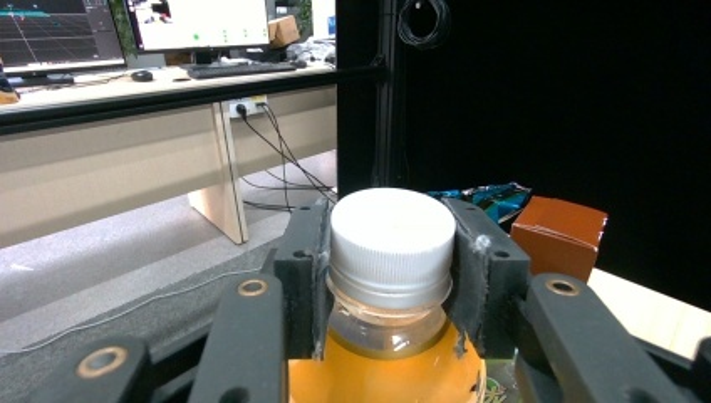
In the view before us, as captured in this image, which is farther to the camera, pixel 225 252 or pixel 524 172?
pixel 225 252

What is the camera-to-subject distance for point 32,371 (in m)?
1.079

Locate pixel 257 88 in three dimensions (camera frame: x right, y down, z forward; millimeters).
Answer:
(-266, -308, 985)

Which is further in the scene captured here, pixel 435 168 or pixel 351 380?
pixel 435 168

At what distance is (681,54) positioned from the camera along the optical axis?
2.671 ft

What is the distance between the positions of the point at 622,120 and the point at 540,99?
0.687 feet

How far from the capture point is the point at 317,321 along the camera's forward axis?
0.073 m

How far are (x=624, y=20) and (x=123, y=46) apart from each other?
5.439ft

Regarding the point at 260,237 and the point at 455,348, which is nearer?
the point at 455,348

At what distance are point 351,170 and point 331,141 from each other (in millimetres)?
426

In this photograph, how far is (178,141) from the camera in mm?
1326

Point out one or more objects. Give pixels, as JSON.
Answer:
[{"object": "white cap", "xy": [389, 227]}]

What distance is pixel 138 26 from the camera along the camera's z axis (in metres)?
1.388

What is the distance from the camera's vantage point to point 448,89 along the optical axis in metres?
1.229

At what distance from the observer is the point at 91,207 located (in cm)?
119.4

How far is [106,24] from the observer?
1359mm

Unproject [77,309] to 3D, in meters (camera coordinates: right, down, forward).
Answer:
(-0.994, 0.385, 1.294)

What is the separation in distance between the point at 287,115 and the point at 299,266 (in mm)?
1606
